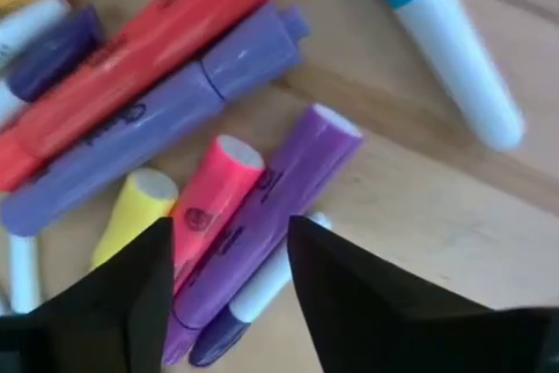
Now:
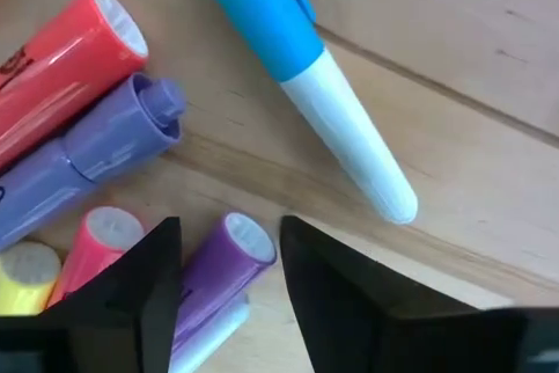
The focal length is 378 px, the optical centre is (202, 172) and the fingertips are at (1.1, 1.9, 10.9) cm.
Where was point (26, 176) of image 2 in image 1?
[165, 94]
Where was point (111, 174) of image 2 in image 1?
[241, 92]
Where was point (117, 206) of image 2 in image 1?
[234, 136]
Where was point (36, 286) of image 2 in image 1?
[160, 202]
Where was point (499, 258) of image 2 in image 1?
out of view
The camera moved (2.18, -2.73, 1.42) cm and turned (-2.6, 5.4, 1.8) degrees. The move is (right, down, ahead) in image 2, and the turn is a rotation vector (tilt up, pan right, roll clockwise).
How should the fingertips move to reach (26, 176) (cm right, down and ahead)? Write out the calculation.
Same point in image 1: (165, 94)
Lens distortion: small
Corrected for the turn = (165, 94) rotated by (2.6, -5.4, -1.8) degrees = (125, 76)
Parallax in y = 76 - 176 = -100 px
Pixels from centre = 76 - 172 = -96 px
Depth = (focal length * move down - pixels from centre * move ahead) / parallax = (378 * (-2.73) - (-96) * 1.42) / (-100) = (-1031.94 - (-136.32)) / (-100) = -895.62 / (-100) = 9.0 cm
Right of the camera = (x - centre x) * depth / focal length = (26 - 202) * 9.0 / 378 = -4.2 cm
Down from the camera = (y - centre y) * depth / focal length = (176 - 172) * 9.0 / 378 = 0.1 cm
Offset = (right, down, depth) - fingertips = (-4.2, 0.1, 9.0) - (1.1, 1.9, 10.9) = (-5.3, -1.8, -1.9) cm
If I closed now, would that point be between the fingertips? no
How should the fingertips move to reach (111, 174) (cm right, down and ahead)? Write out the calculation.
Same point in image 1: (241, 92)
Lens distortion: small
Corrected for the turn = (241, 92) rotated by (2.6, -5.4, -1.8) degrees = (203, 74)
Parallax in y = 74 - 174 = -100 px
Pixels from centre = 74 - 172 = -98 px
Depth = (focal length * move down - pixels from centre * move ahead) / parallax = (378 * (-2.73) - (-98) * 1.42) / (-100) = (-1031.94 - (-139.16)) / (-100) = -892.78 / (-100) = 8.9 cm
Right of the camera = (x - centre x) * depth / focal length = (111 - 202) * 8.9 / 378 = -2.1 cm
Down from the camera = (y - centre y) * depth / focal length = (174 - 172) * 8.9 / 378 = 0.0 cm
Offset = (right, down, depth) - fingertips = (-2.1, 0.0, 8.9) - (1.1, 1.9, 10.9) = (-3.2, -1.9, -2.0) cm
If I closed now, would that point be between the fingertips? no
